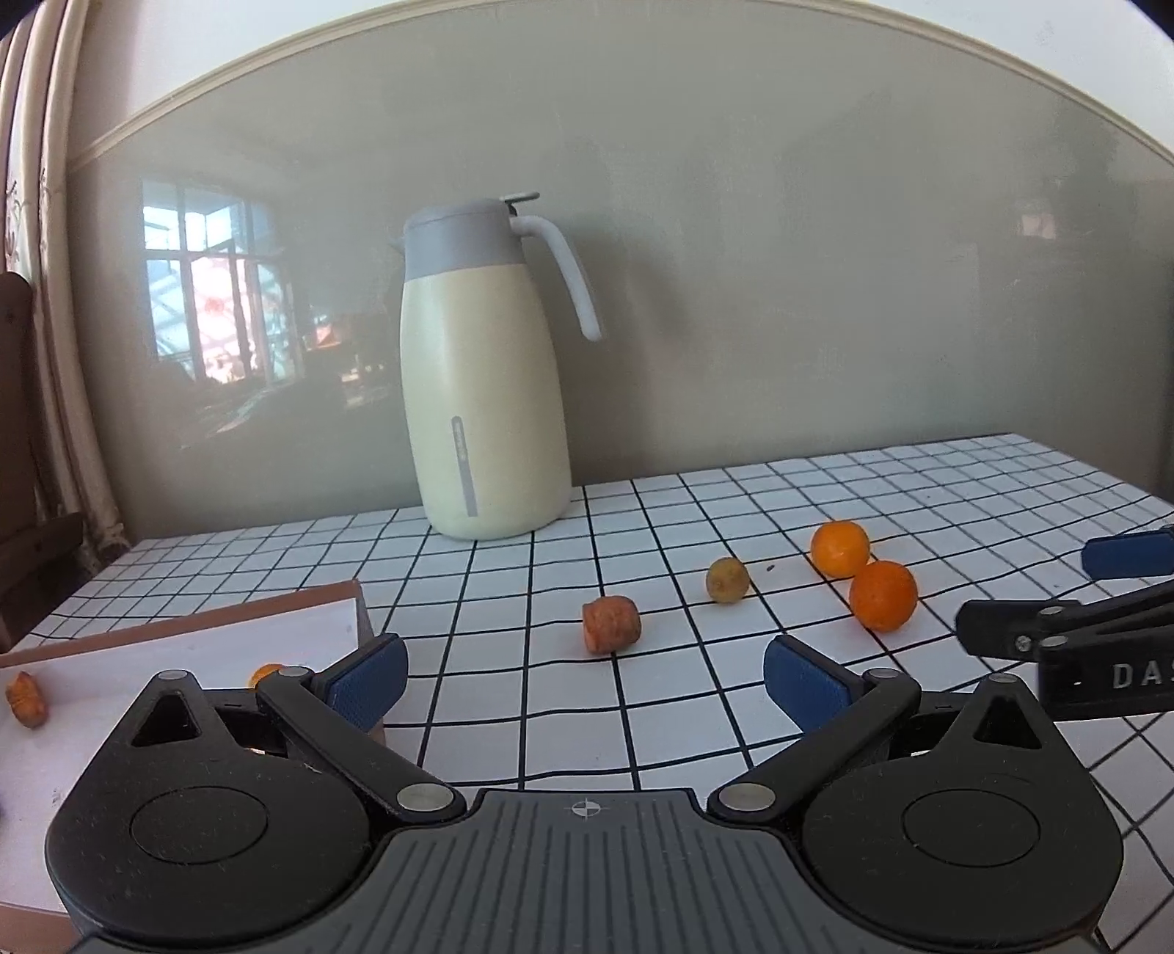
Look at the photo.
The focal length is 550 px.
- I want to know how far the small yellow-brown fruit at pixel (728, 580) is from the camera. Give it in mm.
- Roughly 307 millimeters.
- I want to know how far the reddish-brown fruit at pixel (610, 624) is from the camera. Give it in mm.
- Roughly 276 millimeters.
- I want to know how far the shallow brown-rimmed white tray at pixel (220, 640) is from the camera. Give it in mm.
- Roughly 265 millimeters.
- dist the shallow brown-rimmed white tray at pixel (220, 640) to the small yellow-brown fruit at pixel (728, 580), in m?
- Close to 0.302 meters.
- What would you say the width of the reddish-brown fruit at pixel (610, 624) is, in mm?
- Roughly 31 millimeters.
